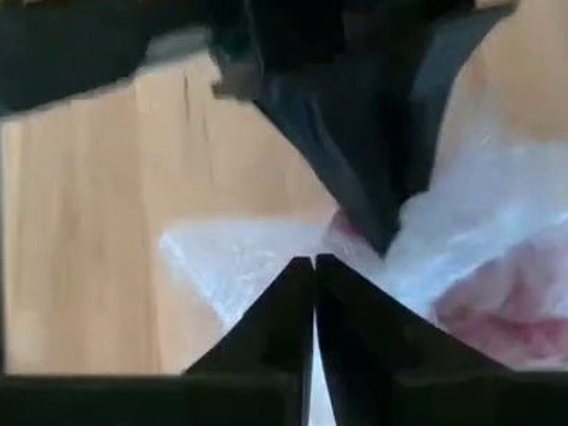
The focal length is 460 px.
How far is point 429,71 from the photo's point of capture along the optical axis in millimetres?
124

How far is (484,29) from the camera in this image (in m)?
0.126

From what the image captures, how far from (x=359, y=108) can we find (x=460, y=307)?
177 millimetres

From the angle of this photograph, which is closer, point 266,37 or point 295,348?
point 295,348

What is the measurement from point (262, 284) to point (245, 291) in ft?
0.035

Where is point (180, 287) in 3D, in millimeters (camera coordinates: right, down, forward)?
(-61, 44, 273)

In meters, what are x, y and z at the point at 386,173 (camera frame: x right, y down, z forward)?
(0.029, -0.011, 0.133)

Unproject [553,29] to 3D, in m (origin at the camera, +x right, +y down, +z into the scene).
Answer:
(0.161, -0.110, 0.274)

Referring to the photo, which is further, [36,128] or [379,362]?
[36,128]

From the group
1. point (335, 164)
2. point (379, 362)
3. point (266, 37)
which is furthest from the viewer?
point (335, 164)

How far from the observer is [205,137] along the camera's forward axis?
28.7cm

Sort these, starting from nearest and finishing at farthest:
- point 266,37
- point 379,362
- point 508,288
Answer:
point 379,362 < point 266,37 < point 508,288

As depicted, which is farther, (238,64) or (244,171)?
(244,171)

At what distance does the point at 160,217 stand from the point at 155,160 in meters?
0.037

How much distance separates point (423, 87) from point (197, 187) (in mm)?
182

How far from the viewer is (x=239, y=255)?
0.893ft

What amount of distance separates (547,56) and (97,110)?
281mm

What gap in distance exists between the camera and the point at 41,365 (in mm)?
275

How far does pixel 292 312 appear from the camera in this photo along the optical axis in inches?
2.88

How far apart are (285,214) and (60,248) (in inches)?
5.60

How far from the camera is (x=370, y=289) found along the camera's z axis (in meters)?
0.083

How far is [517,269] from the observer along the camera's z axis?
0.850 ft

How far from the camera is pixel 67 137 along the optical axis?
29.8 cm
